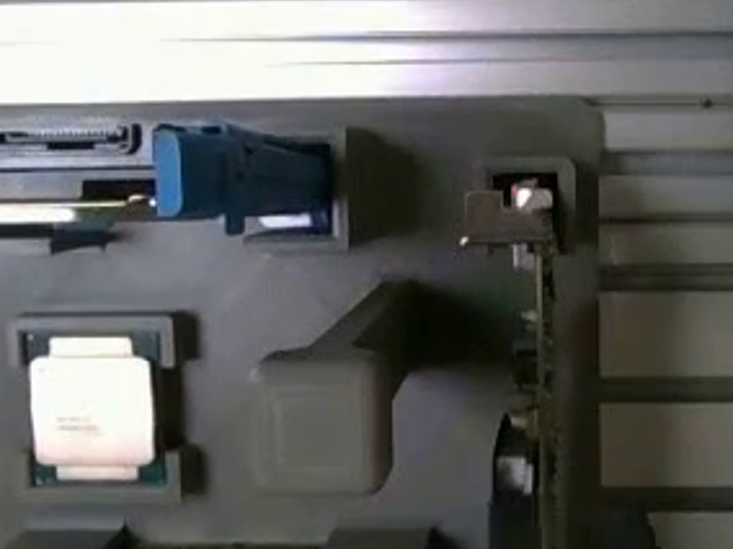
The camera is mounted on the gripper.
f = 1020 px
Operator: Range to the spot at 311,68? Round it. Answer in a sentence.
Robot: The z-distance from the camera to the spot at 311,68 is 36 cm.
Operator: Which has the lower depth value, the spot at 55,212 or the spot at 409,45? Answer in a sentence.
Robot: From the camera's viewpoint, the closer of the spot at 55,212 and the spot at 409,45 is the spot at 55,212.
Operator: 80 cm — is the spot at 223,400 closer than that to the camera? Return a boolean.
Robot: true
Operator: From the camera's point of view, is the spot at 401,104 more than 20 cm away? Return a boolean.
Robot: true
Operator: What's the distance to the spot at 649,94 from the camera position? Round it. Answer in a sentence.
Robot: Seen from the camera, the spot at 649,94 lies at a depth of 34 cm.
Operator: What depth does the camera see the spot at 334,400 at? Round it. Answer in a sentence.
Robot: From the lens, the spot at 334,400 is about 21 cm away.
